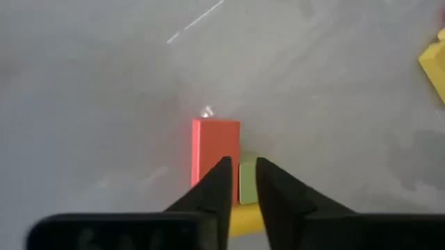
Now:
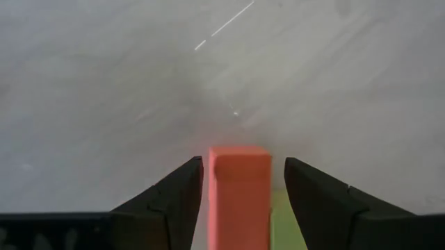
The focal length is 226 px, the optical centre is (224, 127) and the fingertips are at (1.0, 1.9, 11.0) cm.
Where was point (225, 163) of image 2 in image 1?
[205, 128]
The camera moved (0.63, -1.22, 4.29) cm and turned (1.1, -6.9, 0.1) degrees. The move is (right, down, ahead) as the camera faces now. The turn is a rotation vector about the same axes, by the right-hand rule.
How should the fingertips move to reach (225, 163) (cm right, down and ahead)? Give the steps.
Match in image 1: (205, 128)
Lens distortion: small
Corrected for the turn = (205, 128) rotated by (-1.1, 6.9, -0.1) degrees = (232, 132)
Parallax in y = 132 - 163 = -31 px
Pixels from centre = 132 - 127 = 5 px
Depth = (focal length × move down - pixels from centre × move ahead) / parallax = (226 × (-1.22) - 5 × 4.29) / (-31) = (-275.72 - 21.45) / (-31) = -297.17 / (-31) = 9.6 cm
Right of the camera = (x - centre x) × depth / focal length = (225 - 224) × 9.6 / 226 = 0.0 cm
Down from the camera = (y - centre y) × depth / focal length = (163 - 127) × 9.6 / 226 = 1.5 cm
Offset = (right, down, depth) - fingertips = (0.0, 1.5, 9.6) - (1.0, 1.9, 11.0) = (-1.0, -0.4, -1.4) cm
Would closing now pinch that exact spot? yes
